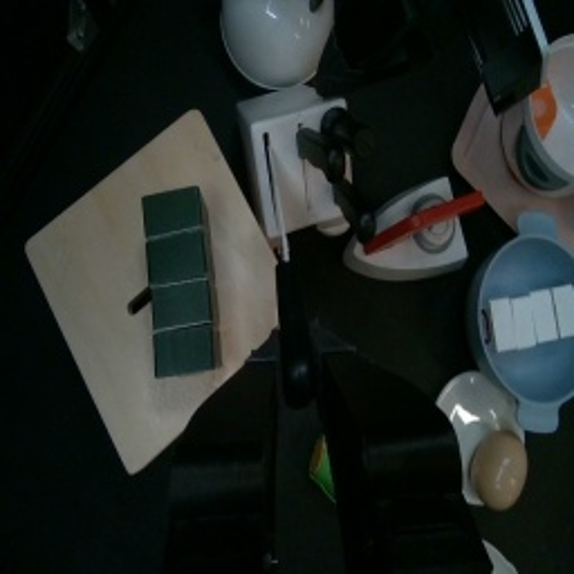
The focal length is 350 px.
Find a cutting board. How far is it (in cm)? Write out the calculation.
Position in the image: (99, 247)
Endpoints: (66, 339), (265, 240)
Size in the image = sqrt((265 - 66)^2 + (339 - 240)^2) = 222 px
Real size: about 14.7 cm
Depth = focal length * real size / size in the image = 350 * 14.7 / 222 = 23.2 cm
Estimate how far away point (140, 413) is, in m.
0.240
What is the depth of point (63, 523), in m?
0.335
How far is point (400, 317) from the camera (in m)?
0.361
